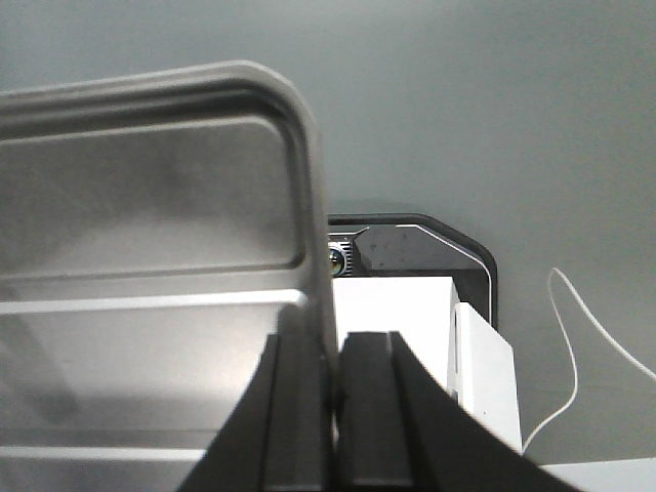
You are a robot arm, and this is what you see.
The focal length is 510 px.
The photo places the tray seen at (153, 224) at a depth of 15 cm.
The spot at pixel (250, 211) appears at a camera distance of 14 cm.
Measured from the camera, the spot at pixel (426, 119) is 92 cm away.
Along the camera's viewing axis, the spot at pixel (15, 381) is 19 cm out.
